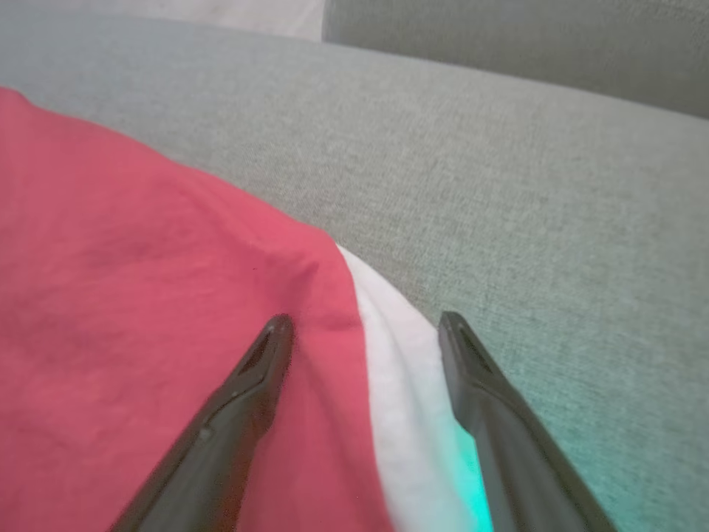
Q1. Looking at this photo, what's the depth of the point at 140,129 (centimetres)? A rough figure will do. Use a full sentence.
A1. Measured from the camera, the point at 140,129 is 19cm away.

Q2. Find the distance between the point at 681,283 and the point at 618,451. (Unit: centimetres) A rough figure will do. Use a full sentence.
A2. The point at 681,283 and the point at 618,451 are 6cm apart.

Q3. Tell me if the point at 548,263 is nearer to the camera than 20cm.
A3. yep

